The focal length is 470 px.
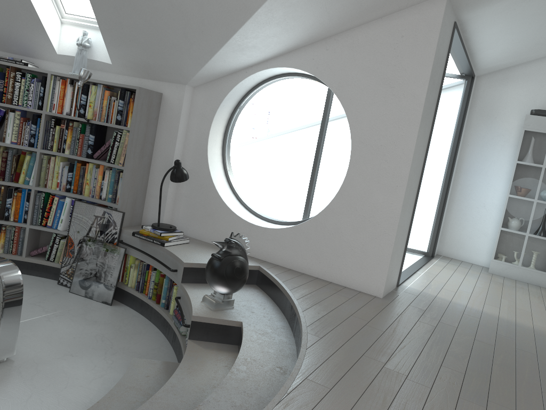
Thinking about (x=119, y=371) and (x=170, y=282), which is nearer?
(x=119, y=371)

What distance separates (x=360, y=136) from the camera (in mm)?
3954

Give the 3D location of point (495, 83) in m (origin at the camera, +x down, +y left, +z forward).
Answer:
(-1.42, -2.92, 6.22)

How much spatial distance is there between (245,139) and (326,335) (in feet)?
109

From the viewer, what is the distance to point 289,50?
4219 millimetres

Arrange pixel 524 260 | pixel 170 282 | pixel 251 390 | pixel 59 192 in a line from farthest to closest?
pixel 524 260
pixel 59 192
pixel 170 282
pixel 251 390

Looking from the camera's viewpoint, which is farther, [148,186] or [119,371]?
[148,186]

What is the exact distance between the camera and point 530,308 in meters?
4.49

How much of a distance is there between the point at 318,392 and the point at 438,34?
283 centimetres

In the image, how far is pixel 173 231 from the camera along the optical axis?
4360 mm

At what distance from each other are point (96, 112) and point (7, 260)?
1886 mm

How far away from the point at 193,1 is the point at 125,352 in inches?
107

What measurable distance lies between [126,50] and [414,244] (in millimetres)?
25127

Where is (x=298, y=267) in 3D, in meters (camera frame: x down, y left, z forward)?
(0.68, -0.23, 4.21)

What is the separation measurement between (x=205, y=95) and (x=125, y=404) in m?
2.95

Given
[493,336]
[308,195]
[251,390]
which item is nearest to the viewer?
[251,390]

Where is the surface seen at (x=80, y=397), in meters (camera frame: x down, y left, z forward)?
(1.28, 1.20, 2.94)

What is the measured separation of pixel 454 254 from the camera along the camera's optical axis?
646cm

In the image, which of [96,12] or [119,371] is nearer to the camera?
[119,371]

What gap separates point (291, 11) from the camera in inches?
137

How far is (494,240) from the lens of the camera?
6.23 metres

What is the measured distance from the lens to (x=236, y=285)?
337cm

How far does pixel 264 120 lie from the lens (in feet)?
117
